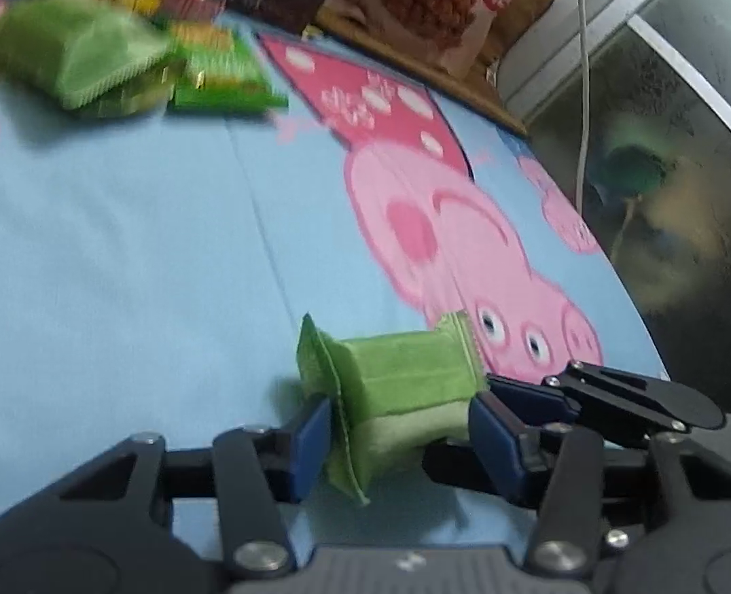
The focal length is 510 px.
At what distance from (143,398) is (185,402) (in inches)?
0.54

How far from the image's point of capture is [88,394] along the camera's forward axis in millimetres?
126

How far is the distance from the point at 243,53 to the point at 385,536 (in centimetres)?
24.4

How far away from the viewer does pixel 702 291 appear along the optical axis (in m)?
0.54

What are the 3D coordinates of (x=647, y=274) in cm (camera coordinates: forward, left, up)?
(60.5, -37.7, 3.0)

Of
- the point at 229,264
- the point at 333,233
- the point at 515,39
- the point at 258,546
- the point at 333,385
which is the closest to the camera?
the point at 258,546

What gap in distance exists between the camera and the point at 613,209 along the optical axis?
25.09 inches

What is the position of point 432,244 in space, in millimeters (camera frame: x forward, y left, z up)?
(288, -38, 30)

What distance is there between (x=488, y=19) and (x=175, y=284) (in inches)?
19.25

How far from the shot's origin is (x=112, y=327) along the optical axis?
142 mm

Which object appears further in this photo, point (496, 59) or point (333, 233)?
point (496, 59)

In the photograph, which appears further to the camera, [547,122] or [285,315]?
[547,122]

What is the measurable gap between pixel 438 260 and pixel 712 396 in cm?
49.6

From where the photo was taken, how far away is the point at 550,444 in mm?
100

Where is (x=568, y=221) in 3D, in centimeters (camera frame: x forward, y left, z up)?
(48.9, -20.8, 7.7)

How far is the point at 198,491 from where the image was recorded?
0.09 m

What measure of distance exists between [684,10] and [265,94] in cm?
64.5

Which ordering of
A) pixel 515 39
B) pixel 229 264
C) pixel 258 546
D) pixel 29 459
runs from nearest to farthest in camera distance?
pixel 258 546, pixel 29 459, pixel 229 264, pixel 515 39

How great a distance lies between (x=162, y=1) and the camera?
253mm

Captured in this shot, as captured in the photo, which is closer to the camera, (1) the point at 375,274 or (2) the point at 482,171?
(1) the point at 375,274

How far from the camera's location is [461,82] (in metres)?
0.56

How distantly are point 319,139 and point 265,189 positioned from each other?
0.235 feet

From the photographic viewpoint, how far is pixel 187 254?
17.7 centimetres
